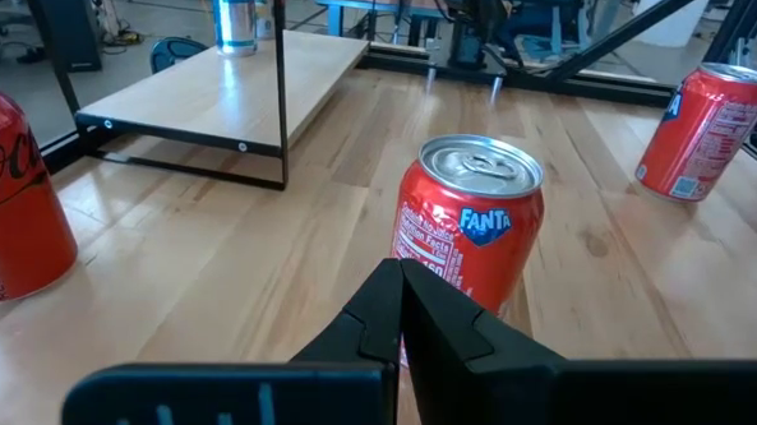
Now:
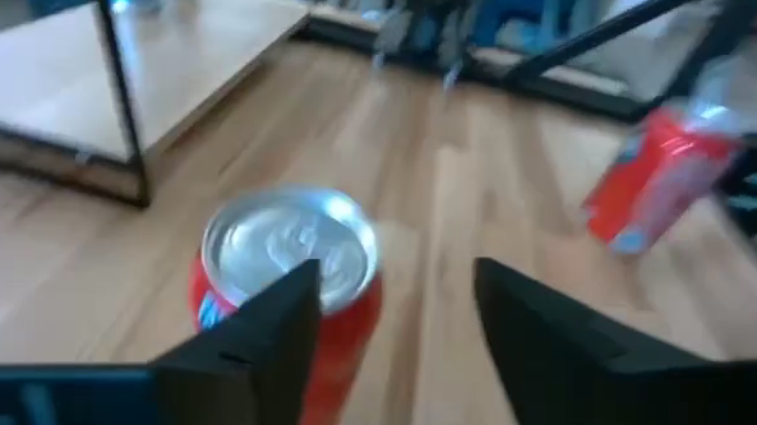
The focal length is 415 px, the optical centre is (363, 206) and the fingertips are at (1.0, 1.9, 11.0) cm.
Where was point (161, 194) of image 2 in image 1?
[291, 180]
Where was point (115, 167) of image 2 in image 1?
[266, 154]
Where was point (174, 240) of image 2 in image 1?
[310, 209]
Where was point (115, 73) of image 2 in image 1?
[278, 76]
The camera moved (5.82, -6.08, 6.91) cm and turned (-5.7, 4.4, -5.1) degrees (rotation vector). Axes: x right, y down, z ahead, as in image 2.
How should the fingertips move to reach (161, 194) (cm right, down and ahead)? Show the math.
Same point in image 1: (291, 180)
Lens distortion: small
With the camera's turn undone = (291, 180) rotated by (5.7, -4.4, 5.1) degrees = (261, 129)
Shift in x = 261 − 161 = 100 px
Pixels from centre = 261 − 363 = -102 px
Depth = (focal length × move right − pixels from centre × move ahead) / shift = (415 × 5.82 − (-102) × 6.91) / 100 = (2415.3 − (-704.82)) / 100 = 3120.12 / 100 = 31.2 cm
Right of the camera = (x − centre x) × depth / focal length = (161 − 363) × 31.2 / 415 = -15.2 cm
Down from the camera = (y − centre y) × depth / focal length = (194 − 206) × 31.2 / 415 = -0.9 cm
From the fingertips = (right, down, depth) − fingertips = (-15.2, -0.9, 31.2) − (1.0, 1.9, 11.0) = (-16.2, -2.8, 20.2) cm
If I closed now, would that point be between the fingertips? no
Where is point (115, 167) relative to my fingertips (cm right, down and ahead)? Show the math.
Same point in image 1: (266, 154)
Lens distortion: small
With the camera's turn undone = (266, 154) rotated by (5.7, -4.4, 5.1) degrees = (237, 100)
Shift in x = 237 − 115 = 122 px
Pixels from centre = 237 − 363 = -126 px
Depth = (focal length × move right − pixels from centre × move ahead) / shift = (415 × 5.82 − (-126) × 6.91) / 122 = (2415.3 − (-870.66)) / 122 = 3285.96 / 122 = 26.9 cm
Right of the camera ≈ -16.2 cm
Down from the camera ≈ -2.6 cm
From the fingertips = (right, down, depth) − fingertips = (-16.2, -2.6, 26.9) − (1.0, 1.9, 11.0) = (-17.2, -4.5, 15.9) cm
If I closed now, would that point be between the fingertips? no
